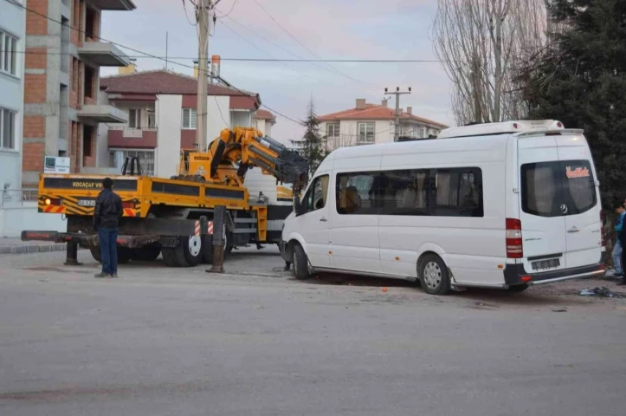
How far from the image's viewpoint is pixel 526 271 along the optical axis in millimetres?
11181

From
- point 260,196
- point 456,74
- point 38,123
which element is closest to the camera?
point 260,196

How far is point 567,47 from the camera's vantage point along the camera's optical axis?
53.8 feet

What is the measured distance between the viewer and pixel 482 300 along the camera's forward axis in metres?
12.2

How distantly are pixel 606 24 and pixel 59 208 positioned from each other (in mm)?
12143

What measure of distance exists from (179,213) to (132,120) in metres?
35.4

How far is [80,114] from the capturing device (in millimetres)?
38681

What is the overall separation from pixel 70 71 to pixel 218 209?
24.9 m

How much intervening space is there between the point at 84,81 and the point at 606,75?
104 feet

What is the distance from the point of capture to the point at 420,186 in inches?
499

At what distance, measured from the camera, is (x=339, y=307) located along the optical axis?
36.6 feet

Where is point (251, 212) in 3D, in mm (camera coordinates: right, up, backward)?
(-1611, -125, -19733)

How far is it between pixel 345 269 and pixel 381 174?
2005 millimetres

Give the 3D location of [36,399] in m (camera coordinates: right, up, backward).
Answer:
(-2.24, -1.55, -6.11)

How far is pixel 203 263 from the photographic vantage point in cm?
1814

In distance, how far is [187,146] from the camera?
48.6 metres

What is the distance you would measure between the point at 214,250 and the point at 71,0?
2605 cm

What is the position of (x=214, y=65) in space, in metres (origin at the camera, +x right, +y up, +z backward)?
(-6.31, 9.10, -48.12)

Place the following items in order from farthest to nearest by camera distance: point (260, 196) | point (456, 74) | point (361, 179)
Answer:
point (456, 74), point (260, 196), point (361, 179)

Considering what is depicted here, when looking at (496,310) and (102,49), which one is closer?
(496,310)

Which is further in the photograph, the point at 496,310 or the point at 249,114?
the point at 249,114

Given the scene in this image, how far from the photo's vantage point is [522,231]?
1116cm

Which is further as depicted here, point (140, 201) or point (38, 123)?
point (38, 123)
